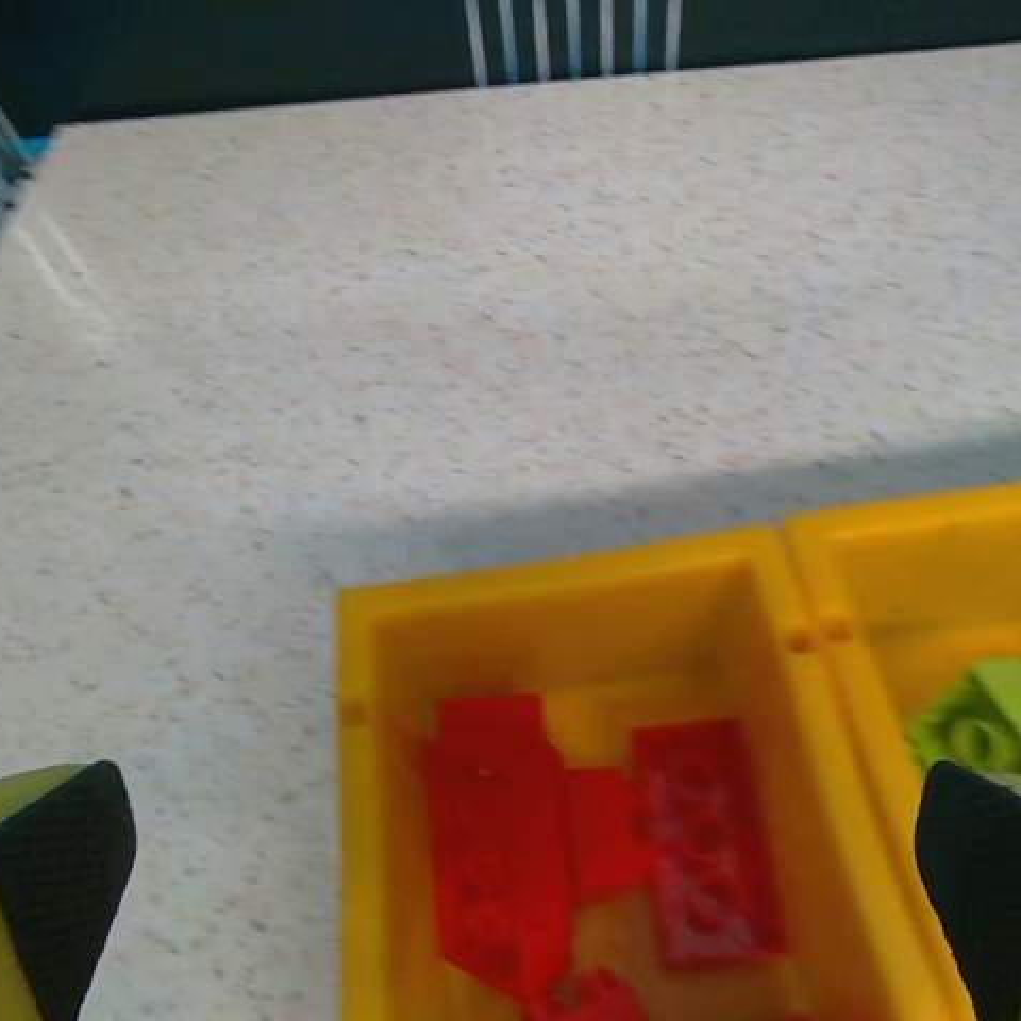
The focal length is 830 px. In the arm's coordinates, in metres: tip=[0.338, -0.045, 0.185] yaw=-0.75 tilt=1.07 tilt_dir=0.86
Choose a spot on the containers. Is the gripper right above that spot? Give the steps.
Containers: at (556, 586)
Where the gripper would land: (563, 955)
Offset right in the picture ≈ 0.001 m
Offset up in the picture ≈ 0.084 m
Picture right, in the arm's axes = (cos(yaw), sin(yaw)) = (cos(-0.75), sin(-0.75)) = (0.732, -0.682)
Picture up, in the arm's axes = (-sin(yaw), cos(yaw)) = (0.682, 0.732)
Move = offset right × picture right + offset up × picture up = 0.001 × (0.732, -0.682) + 0.084 × (0.682, 0.732) = (0.058, 0.061) m
Target = tip + move = (0.338, -0.045) + (0.058, 0.061) = (0.396, 0.016) m
Length of the move = √(0.058² + 0.061²) = 0.084 m
Lined up (within 0.02 m)? 0.084 ≥ 0.02, so no
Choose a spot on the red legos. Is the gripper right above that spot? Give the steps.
Red legos: at (694, 841)
Where the gripper would land: (563, 955)
Offset right in the picture ≈ 0.037 m
Offset up in the picture ≈ 0.031 m
Picture right, in the arm's axes = (cos(yaw), sin(yaw)) = (cos(-0.75), sin(-0.75)) = (0.732, -0.682)
Picture up, in the arm's axes = (-sin(yaw), cos(yaw)) = (0.682, 0.732)
Move = offset right × picture right + offset up × picture up = 0.037 × (0.732, -0.682) + 0.031 × (0.682, 0.732) = (0.048, -0.003) m
Target = tip + move = (0.338, -0.045) + (0.048, -0.003) = (0.386, -0.048) m
Length of the move = √(0.048² + (-0.003)²) = 0.048 m
Lined up (within 0.02 m)? 0.048 ≥ 0.02, so no
